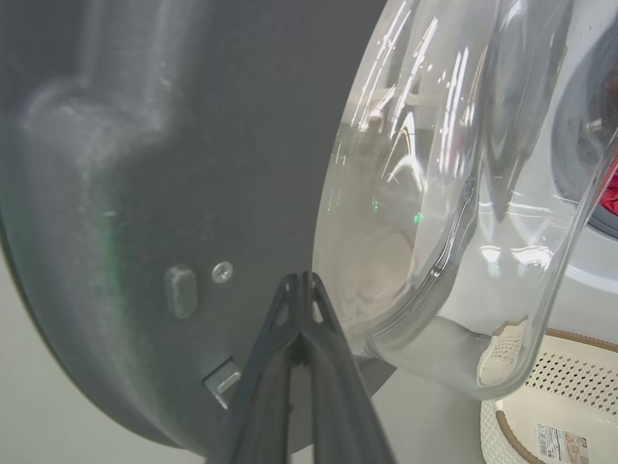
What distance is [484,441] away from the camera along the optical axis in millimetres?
431

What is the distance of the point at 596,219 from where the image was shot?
0.39 m

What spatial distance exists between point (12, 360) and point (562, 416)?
96.7 cm

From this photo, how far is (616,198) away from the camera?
1.270 feet

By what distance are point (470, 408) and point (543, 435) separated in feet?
0.35

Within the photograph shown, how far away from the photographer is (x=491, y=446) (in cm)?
40.4

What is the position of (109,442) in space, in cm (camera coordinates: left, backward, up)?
(30.3, -47.0, -32.0)

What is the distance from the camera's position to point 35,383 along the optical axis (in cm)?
54.2

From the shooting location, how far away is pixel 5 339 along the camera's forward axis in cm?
60.9

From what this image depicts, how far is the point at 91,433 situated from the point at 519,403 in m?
0.68

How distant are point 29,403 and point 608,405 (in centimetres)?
94.3

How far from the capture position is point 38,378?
1.802 ft

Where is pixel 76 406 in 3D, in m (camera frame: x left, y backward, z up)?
(0.387, -0.513, -0.292)

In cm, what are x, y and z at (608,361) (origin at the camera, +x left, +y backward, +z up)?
(-44.2, -44.9, -19.1)

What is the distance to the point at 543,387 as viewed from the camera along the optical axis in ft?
1.68

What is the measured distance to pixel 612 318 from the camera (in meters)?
0.44
